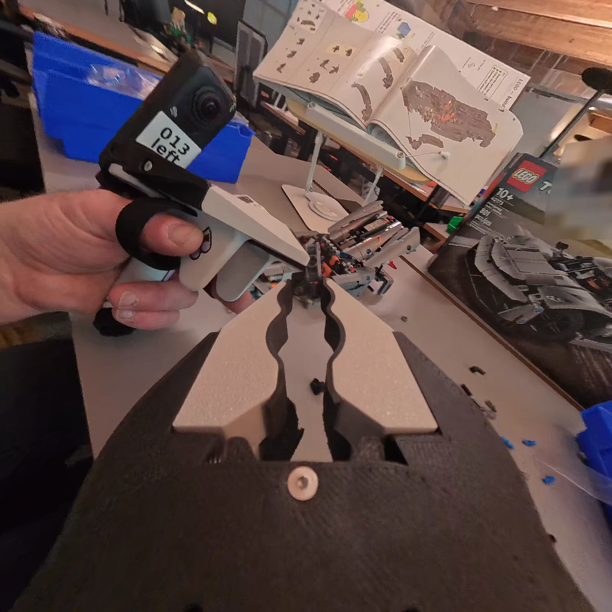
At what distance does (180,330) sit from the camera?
0.807ft

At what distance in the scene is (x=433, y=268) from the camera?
59.0 cm

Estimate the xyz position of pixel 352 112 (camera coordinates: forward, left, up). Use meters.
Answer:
(0.457, -0.083, 0.344)

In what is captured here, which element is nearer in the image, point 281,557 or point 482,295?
point 281,557

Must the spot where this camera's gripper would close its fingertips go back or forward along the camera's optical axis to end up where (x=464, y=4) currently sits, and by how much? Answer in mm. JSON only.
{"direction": "forward", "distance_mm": 4512}

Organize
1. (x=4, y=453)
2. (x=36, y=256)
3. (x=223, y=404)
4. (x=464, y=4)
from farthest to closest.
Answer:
1. (x=464, y=4)
2. (x=4, y=453)
3. (x=36, y=256)
4. (x=223, y=404)

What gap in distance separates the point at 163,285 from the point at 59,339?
338mm

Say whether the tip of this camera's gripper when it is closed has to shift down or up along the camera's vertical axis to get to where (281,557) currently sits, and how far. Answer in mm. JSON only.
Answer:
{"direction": "down", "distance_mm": 55}

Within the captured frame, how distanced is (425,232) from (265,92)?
10.155 ft

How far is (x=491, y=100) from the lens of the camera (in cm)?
48.3

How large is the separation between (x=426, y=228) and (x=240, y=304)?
1.871 meters

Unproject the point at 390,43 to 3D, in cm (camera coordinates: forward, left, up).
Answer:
(48.4, -15.9, 49.4)

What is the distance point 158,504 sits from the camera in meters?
0.046

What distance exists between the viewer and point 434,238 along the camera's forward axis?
7.545ft

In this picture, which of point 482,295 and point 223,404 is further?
point 482,295

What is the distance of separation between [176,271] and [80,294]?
0.061 meters

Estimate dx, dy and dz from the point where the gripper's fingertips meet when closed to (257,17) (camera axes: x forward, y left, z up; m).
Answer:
(4.840, 0.946, 5.591)

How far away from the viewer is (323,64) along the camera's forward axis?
479 mm

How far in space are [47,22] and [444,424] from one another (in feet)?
3.499

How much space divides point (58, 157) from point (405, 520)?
1.802ft

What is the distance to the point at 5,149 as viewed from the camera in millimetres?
651

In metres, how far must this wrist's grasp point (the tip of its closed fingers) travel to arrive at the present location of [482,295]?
0.512

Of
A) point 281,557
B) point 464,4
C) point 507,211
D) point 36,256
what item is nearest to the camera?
point 281,557

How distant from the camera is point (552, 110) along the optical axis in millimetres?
4789

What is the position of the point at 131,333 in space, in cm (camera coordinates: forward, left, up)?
(22.0, 15.0, -2.3)

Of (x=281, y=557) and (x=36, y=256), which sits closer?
(x=281, y=557)

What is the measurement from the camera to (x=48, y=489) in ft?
0.988
